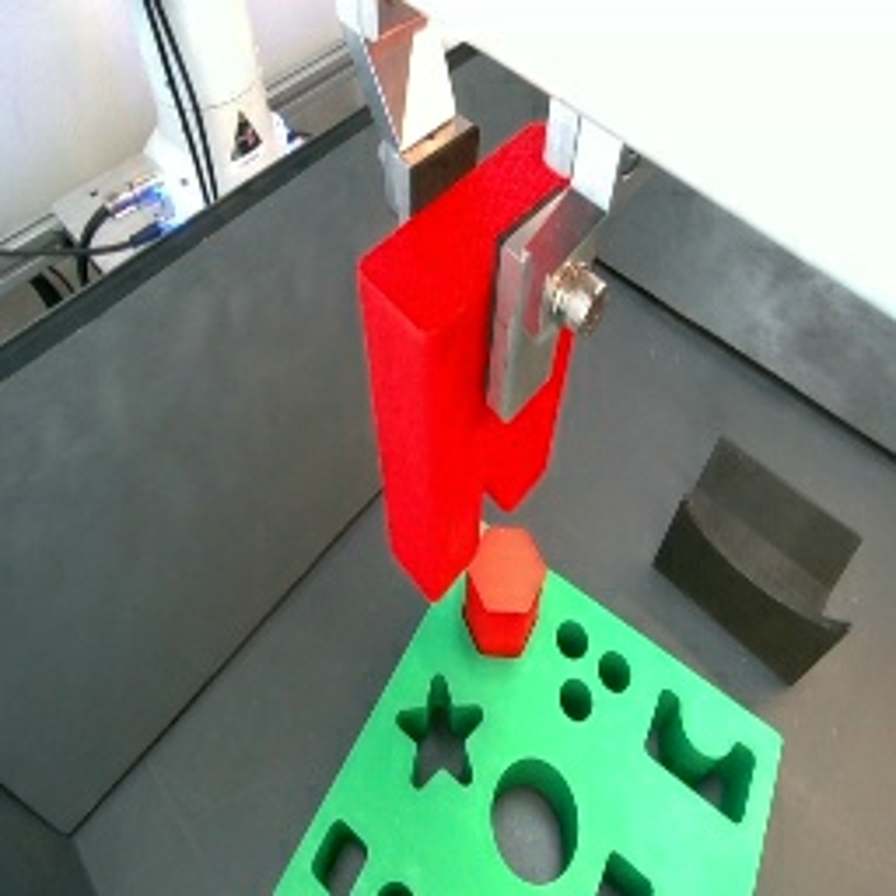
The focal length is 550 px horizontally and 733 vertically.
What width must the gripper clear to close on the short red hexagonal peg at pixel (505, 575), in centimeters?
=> My estimate is 4.6 cm.
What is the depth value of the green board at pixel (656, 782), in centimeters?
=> Looks like 33.7 cm.
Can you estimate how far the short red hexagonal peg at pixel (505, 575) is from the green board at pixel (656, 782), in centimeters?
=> I'd say 13.3 cm.
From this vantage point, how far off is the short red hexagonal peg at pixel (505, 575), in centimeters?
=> Estimated at 34.7 cm.
